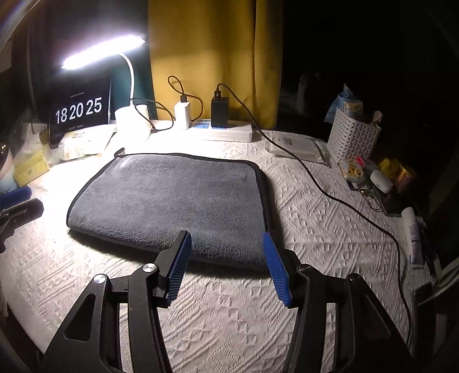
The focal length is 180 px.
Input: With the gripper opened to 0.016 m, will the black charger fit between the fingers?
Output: No
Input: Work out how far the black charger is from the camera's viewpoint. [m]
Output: 0.365
